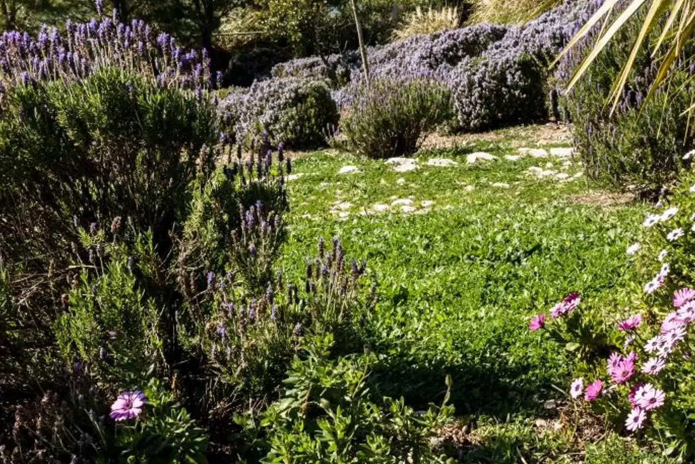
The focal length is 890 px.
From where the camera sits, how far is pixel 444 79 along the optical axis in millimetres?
10705

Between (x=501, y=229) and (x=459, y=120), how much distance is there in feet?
16.4

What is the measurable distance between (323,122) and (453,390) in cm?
775

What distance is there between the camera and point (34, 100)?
3344 mm

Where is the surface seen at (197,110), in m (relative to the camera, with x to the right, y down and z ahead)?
(-0.59, -0.48, 3.51)

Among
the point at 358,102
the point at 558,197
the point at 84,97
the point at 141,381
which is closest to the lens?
the point at 141,381

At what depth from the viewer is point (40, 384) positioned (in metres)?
2.91

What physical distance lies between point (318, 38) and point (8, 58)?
14456 mm

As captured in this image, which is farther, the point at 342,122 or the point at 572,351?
the point at 342,122

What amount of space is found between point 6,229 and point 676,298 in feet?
8.11

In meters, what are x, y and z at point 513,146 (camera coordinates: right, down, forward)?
(1.77, -0.91, 9.35)

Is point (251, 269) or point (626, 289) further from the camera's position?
point (626, 289)

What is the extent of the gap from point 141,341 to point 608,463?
5.25ft

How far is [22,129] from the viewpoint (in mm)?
3314

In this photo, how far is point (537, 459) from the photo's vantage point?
314 cm

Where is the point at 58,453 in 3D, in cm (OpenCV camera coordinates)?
(-86, 65, 271)

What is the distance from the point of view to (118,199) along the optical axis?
3485mm

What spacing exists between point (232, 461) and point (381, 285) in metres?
2.15

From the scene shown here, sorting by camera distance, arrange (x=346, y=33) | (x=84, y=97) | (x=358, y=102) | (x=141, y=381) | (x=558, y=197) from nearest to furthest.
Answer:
(x=141, y=381) → (x=84, y=97) → (x=558, y=197) → (x=358, y=102) → (x=346, y=33)

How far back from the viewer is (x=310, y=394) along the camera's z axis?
2858 mm

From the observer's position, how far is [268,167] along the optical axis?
349cm

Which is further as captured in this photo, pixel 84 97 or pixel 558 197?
pixel 558 197

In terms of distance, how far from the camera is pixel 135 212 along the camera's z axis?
349 cm
